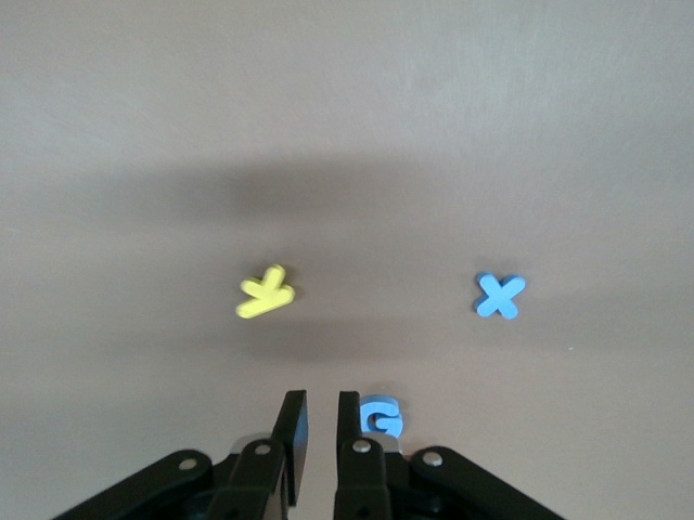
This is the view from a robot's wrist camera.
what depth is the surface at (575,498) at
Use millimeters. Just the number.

273

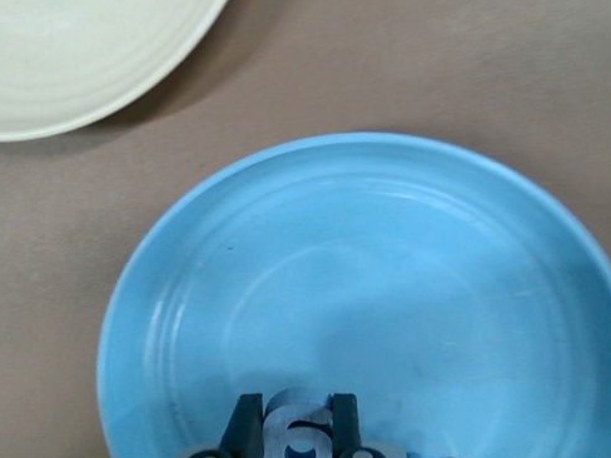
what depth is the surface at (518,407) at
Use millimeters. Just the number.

188

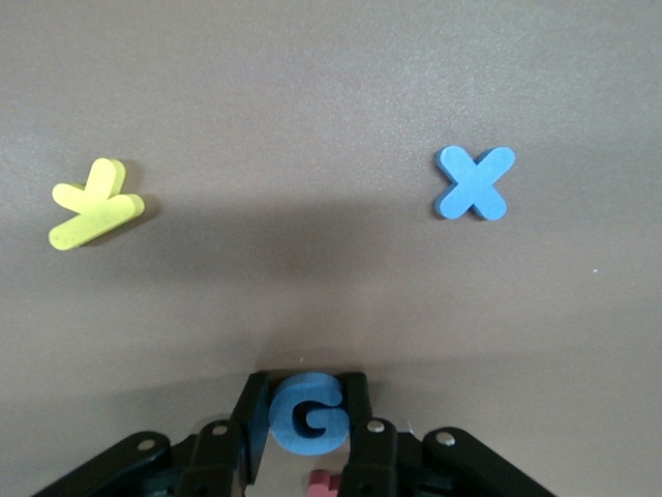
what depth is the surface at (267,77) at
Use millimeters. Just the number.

135

